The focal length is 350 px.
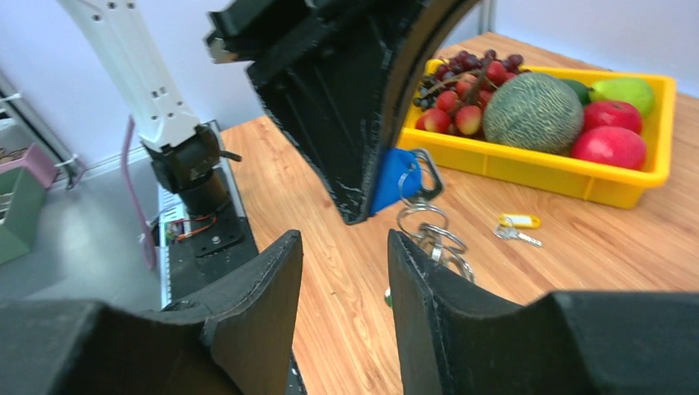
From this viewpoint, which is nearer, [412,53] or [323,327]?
[412,53]

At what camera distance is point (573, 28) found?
28.20 inches

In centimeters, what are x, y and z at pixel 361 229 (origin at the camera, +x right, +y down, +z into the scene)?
(2.1, 4.5, 47.6)

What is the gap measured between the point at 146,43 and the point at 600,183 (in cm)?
53.0

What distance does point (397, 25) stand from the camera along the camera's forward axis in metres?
0.118

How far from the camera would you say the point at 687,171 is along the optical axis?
1.470 ft

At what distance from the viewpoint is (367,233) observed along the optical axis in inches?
18.49

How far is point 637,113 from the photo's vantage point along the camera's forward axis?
1.464 feet

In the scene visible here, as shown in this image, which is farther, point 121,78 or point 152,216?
point 152,216

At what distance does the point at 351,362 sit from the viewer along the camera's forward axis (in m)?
0.348

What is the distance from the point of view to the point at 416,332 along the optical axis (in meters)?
0.090

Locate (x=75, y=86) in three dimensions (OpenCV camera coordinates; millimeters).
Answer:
(-497, -200, 643)

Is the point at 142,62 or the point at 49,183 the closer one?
the point at 142,62

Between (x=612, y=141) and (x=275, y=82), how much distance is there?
425 millimetres

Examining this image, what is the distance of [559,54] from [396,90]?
31.48 inches

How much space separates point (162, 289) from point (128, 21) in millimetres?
315

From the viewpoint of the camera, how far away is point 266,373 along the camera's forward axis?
0.088 metres

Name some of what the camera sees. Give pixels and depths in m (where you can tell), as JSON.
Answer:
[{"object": "rings", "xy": [431, 234]}, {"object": "yellow tag", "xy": [514, 223], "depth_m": 0.432}]
